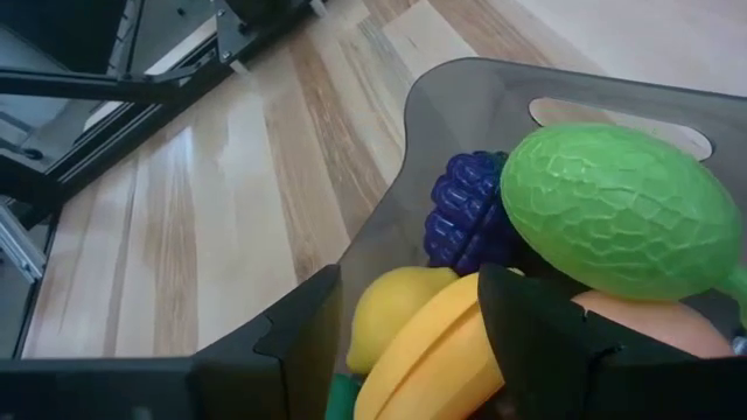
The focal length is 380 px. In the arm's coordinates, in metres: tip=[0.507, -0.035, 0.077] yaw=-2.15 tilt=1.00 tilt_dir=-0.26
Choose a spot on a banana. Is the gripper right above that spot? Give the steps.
Banana: at (434, 378)
Going straight down, the gripper lands at: (443, 305)
Offset right in the picture: about -0.006 m
Offset up in the picture: about -0.022 m
Picture right, in the arm's axes = (cos(yaw), sin(yaw)) = (cos(-2.15), sin(-2.15)) = (-0.547, -0.837)
Picture up, in the arm's axes = (-sin(yaw), cos(yaw)) = (0.837, -0.547)
Move = offset right * picture right + offset up * picture up = -0.006 * (-0.547, -0.837) + (-0.022) * (0.837, -0.547) = (-0.015, 0.017) m
Goal = tip + move = (0.507, -0.035) + (-0.015, 0.017) = (0.492, -0.018) m
Length of the move = sqrt((-0.015)^2 + 0.017^2) = 0.023 m
Lined up (within 0.02 m)? 0.023 >= 0.02, so no
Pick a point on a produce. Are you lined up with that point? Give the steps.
Produce: at (623, 211)
Going straight down, the gripper lands at: (443, 305)
Offset right in the picture: about 0.058 m
Offset up in the picture: about 0.013 m
Picture right, in the arm's axes = (cos(yaw), sin(yaw)) = (cos(-2.15), sin(-2.15)) = (-0.547, -0.837)
Picture up, in the arm's axes = (-sin(yaw), cos(yaw)) = (0.837, -0.547)
Move = offset right * picture right + offset up * picture up = 0.058 * (-0.547, -0.837) + 0.013 * (0.837, -0.547) = (-0.021, -0.056) m
Goal = tip + move = (0.507, -0.035) + (-0.021, -0.056) = (0.486, -0.091) m
Length of the move = sqrt((-0.021)^2 + (-0.056)^2) = 0.060 m
Lined up (within 0.02 m)? 0.060 >= 0.02, so no
